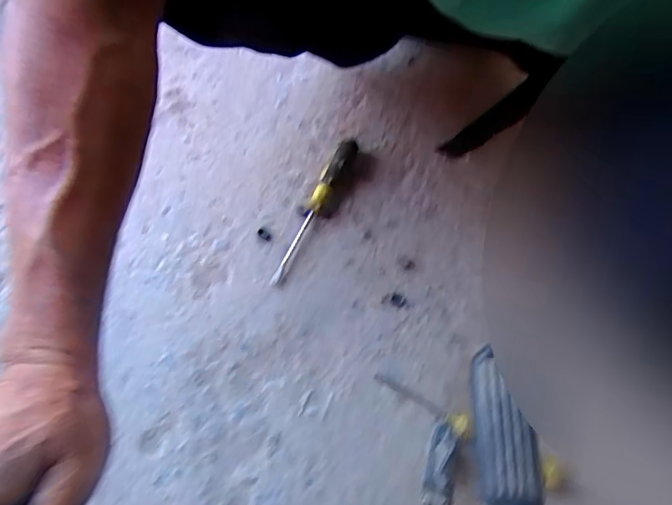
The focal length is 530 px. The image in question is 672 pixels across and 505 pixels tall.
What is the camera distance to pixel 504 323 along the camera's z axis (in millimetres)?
581

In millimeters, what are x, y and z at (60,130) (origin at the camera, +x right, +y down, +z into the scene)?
(-154, -68, 296)

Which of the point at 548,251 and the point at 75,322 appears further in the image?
the point at 548,251

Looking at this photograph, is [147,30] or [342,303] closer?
[147,30]

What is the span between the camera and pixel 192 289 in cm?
59.9

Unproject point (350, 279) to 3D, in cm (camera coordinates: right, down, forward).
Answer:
(1.6, 3.1, 59.5)

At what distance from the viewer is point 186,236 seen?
617 mm

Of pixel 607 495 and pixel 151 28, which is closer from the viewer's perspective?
pixel 151 28

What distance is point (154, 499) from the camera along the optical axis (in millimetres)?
530

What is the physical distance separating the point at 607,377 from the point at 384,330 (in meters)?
0.250

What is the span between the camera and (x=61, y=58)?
292 mm

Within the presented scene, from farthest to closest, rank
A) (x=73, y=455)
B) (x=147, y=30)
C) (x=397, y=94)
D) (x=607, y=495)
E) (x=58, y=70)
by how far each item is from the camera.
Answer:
(x=397, y=94), (x=607, y=495), (x=147, y=30), (x=58, y=70), (x=73, y=455)

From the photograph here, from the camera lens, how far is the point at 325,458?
0.541 meters

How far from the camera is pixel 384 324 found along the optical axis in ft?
1.905

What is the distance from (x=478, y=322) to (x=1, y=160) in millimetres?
618

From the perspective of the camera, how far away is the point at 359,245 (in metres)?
0.607

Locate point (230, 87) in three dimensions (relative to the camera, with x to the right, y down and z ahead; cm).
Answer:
(-13.6, -21.3, 68.0)

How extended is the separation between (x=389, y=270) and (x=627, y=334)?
27.6 cm

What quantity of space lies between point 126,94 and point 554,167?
1.549ft

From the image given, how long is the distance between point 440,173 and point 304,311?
230 mm

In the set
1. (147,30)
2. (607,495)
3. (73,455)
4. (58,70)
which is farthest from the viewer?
(607,495)

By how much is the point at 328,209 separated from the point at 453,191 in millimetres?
150

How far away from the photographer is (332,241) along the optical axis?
60.7cm
